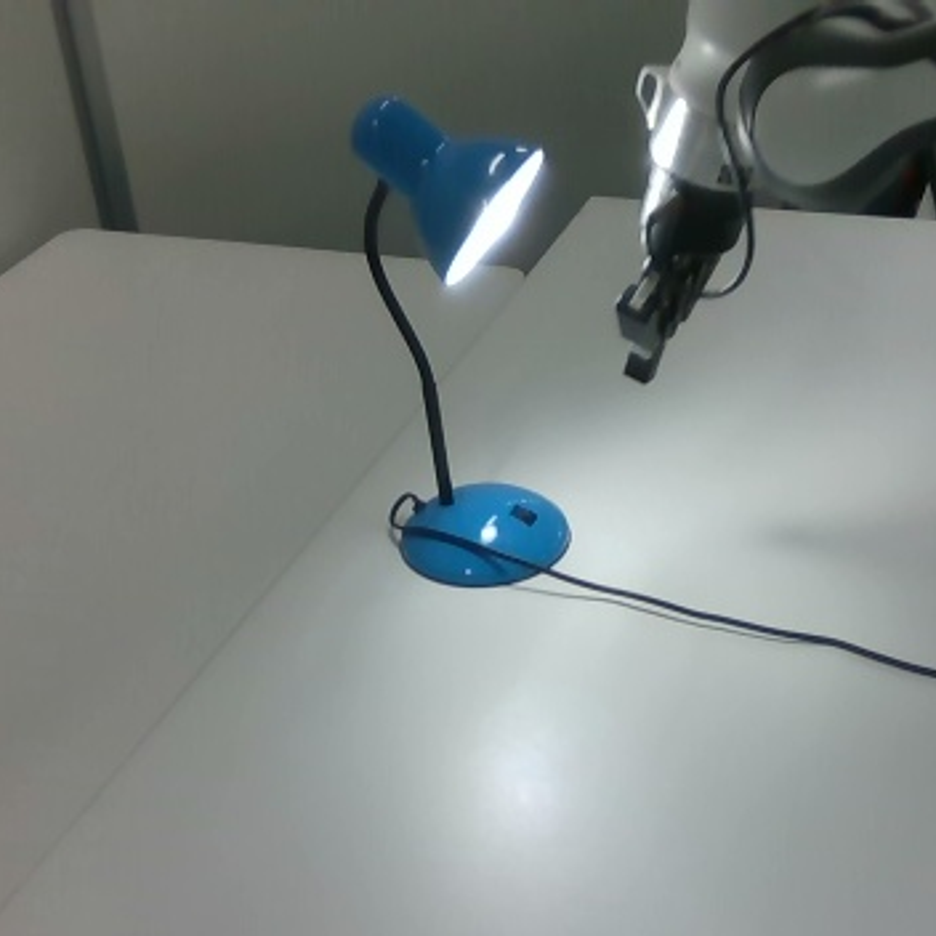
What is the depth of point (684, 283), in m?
1.157
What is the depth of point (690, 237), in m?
1.119
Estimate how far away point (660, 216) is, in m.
1.119
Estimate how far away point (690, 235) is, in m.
1.117
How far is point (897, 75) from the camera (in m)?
0.905
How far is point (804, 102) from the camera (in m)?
0.926
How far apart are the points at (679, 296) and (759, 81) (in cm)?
23.4
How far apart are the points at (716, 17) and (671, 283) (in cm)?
19.4
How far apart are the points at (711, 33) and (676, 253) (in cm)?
15.6
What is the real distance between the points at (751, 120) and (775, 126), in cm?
1.9
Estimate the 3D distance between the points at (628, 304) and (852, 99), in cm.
26.0
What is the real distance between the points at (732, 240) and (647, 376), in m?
0.136
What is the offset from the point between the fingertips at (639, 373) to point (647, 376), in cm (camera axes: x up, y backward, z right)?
-0.4, 1.2, 0.5
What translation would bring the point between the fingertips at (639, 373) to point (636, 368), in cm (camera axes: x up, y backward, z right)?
0.1, 1.7, -0.3
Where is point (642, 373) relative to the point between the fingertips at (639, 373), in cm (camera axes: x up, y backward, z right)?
-0.3, 1.9, 0.0
